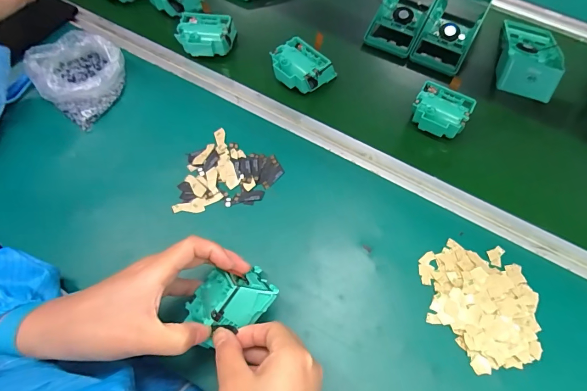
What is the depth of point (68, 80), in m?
0.458
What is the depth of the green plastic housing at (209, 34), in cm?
53.2
